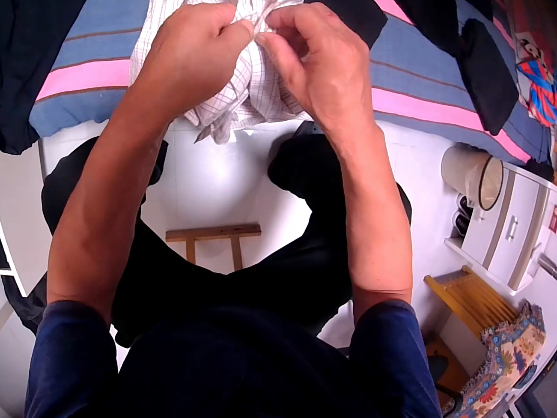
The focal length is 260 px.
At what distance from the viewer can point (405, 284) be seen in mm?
305

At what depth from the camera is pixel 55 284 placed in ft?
0.600

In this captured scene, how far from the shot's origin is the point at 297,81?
0.683 ft

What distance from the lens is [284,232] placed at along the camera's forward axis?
33.89 inches

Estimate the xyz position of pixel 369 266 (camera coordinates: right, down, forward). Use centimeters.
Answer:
(11.3, 6.6, 30.2)

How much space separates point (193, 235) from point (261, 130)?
39.2 centimetres

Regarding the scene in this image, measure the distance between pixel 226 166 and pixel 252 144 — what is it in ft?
0.349

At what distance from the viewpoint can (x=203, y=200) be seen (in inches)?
32.09

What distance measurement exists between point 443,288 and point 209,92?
1.420 meters

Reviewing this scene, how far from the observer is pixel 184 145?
2.394 ft

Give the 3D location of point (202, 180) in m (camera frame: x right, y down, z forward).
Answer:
(-0.234, -0.089, 0.790)

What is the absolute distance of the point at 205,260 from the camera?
99.3cm

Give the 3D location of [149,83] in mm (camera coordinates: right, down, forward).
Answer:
(-84, -88, 149)

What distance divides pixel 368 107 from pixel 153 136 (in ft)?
0.604

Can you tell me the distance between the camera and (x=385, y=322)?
270 millimetres

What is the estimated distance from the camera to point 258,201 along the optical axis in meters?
0.852
